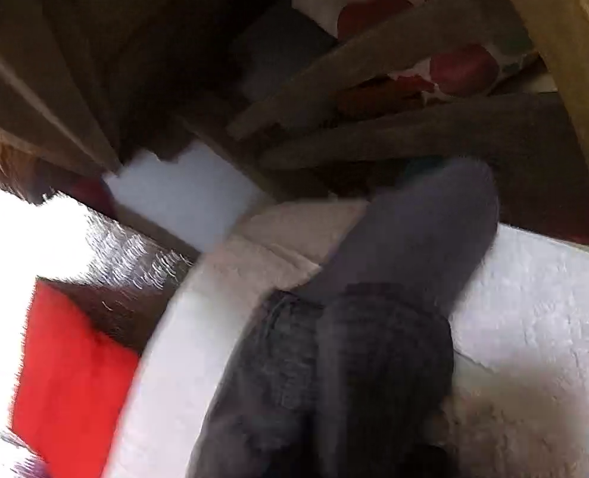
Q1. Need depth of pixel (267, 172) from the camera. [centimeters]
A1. 87.5cm

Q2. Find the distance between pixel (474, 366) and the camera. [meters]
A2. 0.125m

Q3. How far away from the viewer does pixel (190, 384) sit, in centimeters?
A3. 31.9cm

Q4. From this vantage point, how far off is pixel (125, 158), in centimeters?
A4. 75.7cm

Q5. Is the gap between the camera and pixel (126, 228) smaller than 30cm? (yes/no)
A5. no

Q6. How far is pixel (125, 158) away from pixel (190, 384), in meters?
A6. 0.613m

